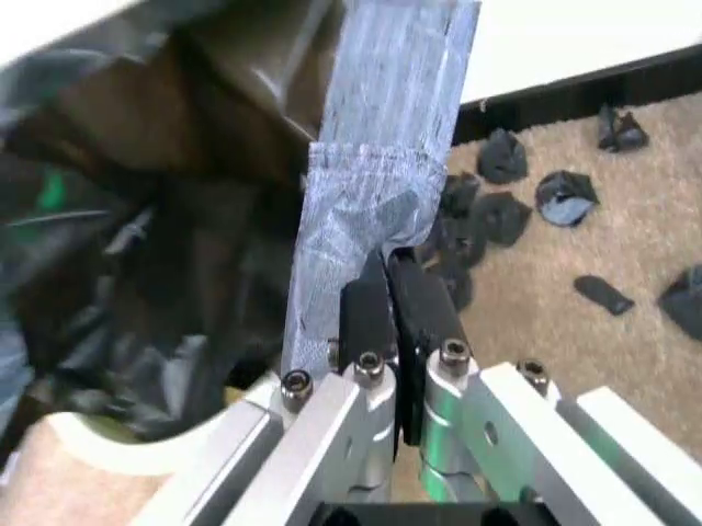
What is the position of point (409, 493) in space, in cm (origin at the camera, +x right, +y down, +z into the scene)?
(6.4, 17.3, 35.5)

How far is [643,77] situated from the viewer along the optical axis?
44.5 cm

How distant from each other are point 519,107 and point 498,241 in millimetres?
155

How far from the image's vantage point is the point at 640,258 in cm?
38.9

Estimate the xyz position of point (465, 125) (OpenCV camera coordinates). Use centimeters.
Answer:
(17.6, -15.4, 52.4)

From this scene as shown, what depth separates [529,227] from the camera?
1.479ft

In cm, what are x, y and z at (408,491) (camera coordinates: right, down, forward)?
(6.2, 17.0, 35.2)

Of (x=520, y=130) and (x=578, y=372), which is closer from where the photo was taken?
(x=578, y=372)

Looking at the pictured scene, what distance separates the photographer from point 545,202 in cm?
45.4

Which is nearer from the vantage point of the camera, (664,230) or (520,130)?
(664,230)

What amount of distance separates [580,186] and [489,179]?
0.11m

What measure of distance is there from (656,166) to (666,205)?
4.5 cm

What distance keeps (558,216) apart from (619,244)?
0.219 ft

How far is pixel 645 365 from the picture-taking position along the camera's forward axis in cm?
34.7

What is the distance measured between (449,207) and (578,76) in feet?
0.67

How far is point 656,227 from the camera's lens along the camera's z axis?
15.63 inches

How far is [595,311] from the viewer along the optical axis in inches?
15.10

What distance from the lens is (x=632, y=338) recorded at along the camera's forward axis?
36.1cm

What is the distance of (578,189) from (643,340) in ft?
0.51

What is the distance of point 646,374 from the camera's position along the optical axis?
34.4 cm
